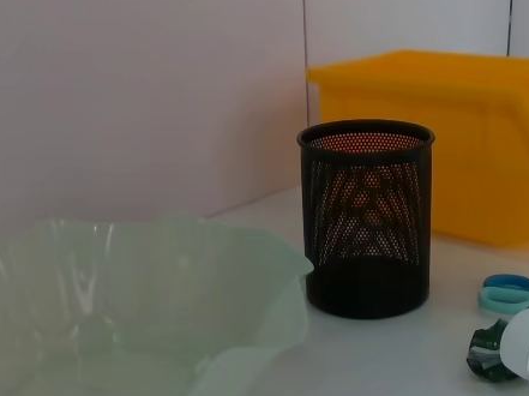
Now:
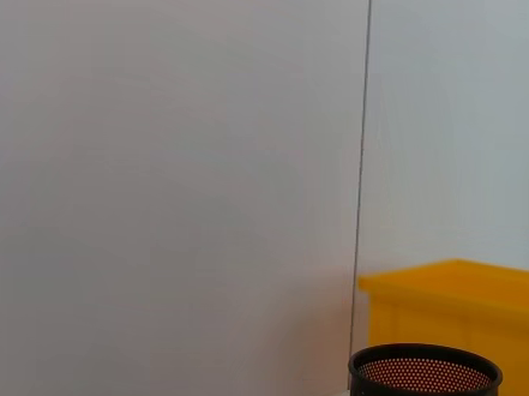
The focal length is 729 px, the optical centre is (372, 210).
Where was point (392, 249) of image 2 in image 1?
[340, 44]
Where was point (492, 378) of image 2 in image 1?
[425, 139]
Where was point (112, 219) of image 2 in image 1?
[58, 21]
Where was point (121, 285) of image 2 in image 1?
[78, 85]
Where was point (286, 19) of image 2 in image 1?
out of view
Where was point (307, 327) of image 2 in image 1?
[264, 122]
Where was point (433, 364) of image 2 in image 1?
[376, 137]
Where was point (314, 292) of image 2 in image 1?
[267, 89]
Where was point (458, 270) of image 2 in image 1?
[404, 59]
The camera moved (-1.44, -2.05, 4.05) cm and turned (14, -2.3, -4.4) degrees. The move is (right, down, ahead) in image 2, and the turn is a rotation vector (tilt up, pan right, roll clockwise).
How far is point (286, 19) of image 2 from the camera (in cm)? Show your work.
In image 1: out of view, so can't triangulate
Depth ≈ 51.5 cm
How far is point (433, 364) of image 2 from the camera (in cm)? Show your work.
In image 1: (376, 137)
Lens distortion: small
Corrected for the turn = (376, 137) rotated by (-14, 2.3, 4.4) degrees = (404, 318)
Disparity in y = 318 - 364 = -46 px
Pixels from centre = 318 - 210 = 108 px
Depth = (focal length * move down - pixels from centre * move ahead) / disparity = (729 * (-2.05) - 108 * 4.05) / (-46) = (-1494.45 - 437.4) / (-46) = -1931.85 / (-46) = 42.0 cm
